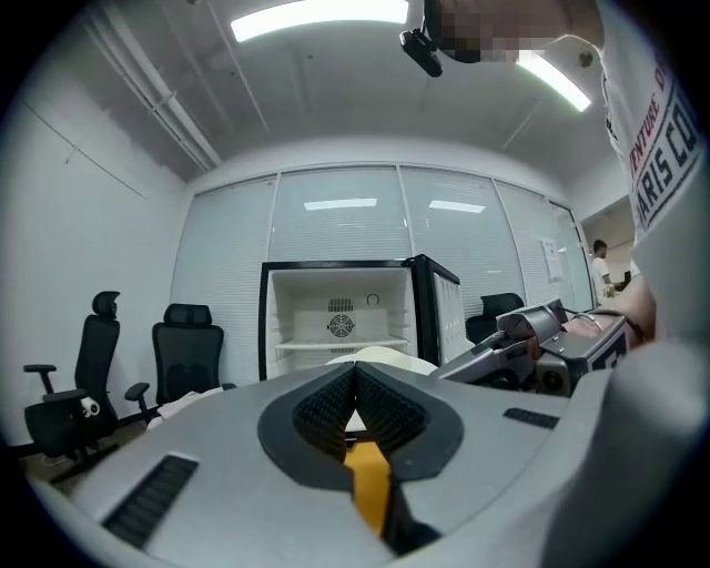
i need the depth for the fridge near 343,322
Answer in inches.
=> approx. 22.6 inches
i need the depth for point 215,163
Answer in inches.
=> approx. 52.5 inches
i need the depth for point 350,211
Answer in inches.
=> approx. 47.8 inches
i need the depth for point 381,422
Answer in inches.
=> approx. 3.0 inches
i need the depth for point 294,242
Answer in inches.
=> approx. 45.7 inches
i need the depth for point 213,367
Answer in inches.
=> approx. 32.6 inches
